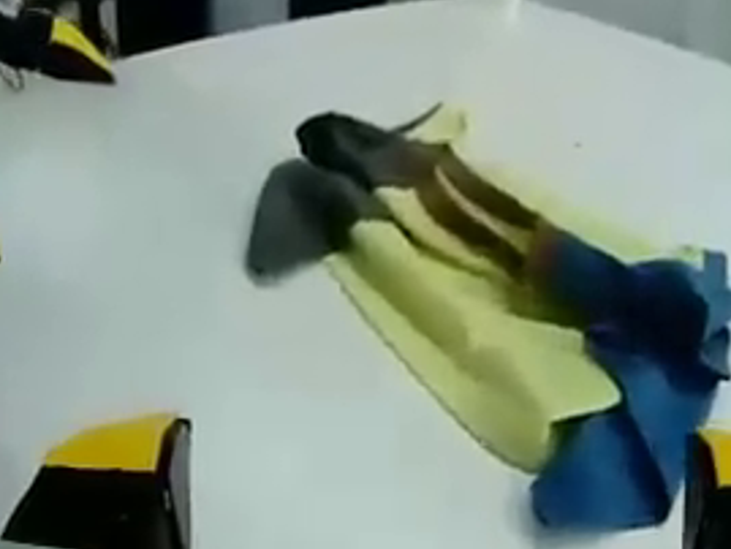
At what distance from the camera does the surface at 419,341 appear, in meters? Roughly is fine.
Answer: Estimated at 0.31 meters.
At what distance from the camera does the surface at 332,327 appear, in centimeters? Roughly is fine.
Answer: Estimated at 32 centimeters.
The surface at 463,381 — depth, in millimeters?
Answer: The depth is 286 millimeters.
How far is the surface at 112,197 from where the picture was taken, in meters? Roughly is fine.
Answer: 0.40 meters, roughly.
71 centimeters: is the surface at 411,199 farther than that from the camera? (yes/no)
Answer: No.
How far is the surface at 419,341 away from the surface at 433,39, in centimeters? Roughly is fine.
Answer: 57 centimeters
